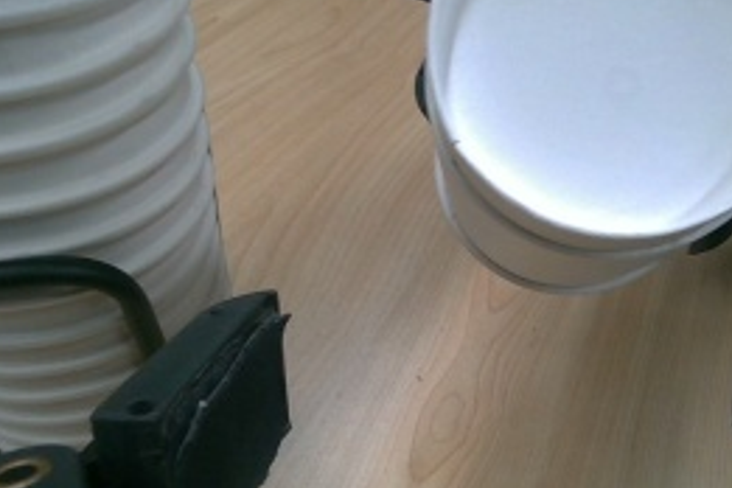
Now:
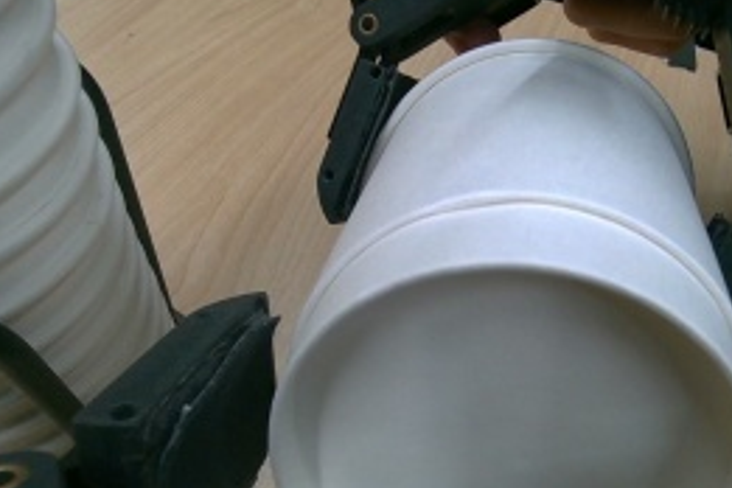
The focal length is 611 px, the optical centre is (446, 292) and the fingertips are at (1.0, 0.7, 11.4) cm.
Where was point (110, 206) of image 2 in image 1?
[207, 199]
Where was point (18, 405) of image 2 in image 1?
[130, 353]
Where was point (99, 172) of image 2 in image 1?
[204, 172]
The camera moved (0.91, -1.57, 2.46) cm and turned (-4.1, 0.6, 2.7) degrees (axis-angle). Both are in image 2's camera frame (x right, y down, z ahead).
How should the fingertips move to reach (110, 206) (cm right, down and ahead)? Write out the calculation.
Same point in image 1: (207, 199)
Lens distortion: small
With the camera's turn undone = (207, 199) rotated by (4.1, -0.6, -2.7) degrees = (191, 165)
Parallax in x = 191 - 110 = 81 px
Pixels from centre = 191 - 446 = -255 px
Depth = (focal length * move right - pixels from centre * move ahead) / parallax = (611 * 0.91 - (-255) * 2.46) / 81 = (556.01 - (-627.3)) / 81 = 1183.31 / 81 = 14.6 cm
Right of the camera = (x - centre x) * depth / focal length = (110 - 446) * 14.6 / 611 = -8.0 cm
Down from the camera = (y - centre y) * depth / focal length = (206 - 292) * 14.6 / 611 = -2.1 cm
Offset = (right, down, depth) - fingertips = (-8.0, -2.1, 14.6) - (1.0, 0.7, 11.4) = (-9.0, -2.8, 3.2) cm
Between the fingers? no
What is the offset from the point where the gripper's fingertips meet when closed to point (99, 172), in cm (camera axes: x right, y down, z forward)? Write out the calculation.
Same point in image 1: (204, 172)
Lens distortion: small
With the camera's turn undone = (204, 172) rotated by (4.1, -0.6, -2.7) degrees = (186, 137)
Parallax in x = 186 - 99 = 87 px
Pixels from centre = 186 - 446 = -260 px
Depth = (focal length * move right - pixels from centre * move ahead) / parallax = (611 * 0.91 - (-260) * 2.46) / 87 = (556.01 - (-639.6)) / 87 = 1195.61 / 87 = 13.7 cm
Right of the camera = (x - centre x) * depth / focal length = (99 - 446) * 13.7 / 611 = -7.8 cm
Down from the camera = (y - centre y) * depth / focal length = (172 - 292) * 13.7 / 611 = -2.7 cm
Offset = (right, down, depth) - fingertips = (-7.8, -2.7, 13.7) - (1.0, 0.7, 11.4) = (-8.8, -3.4, 2.3) cm
Between the fingers? no
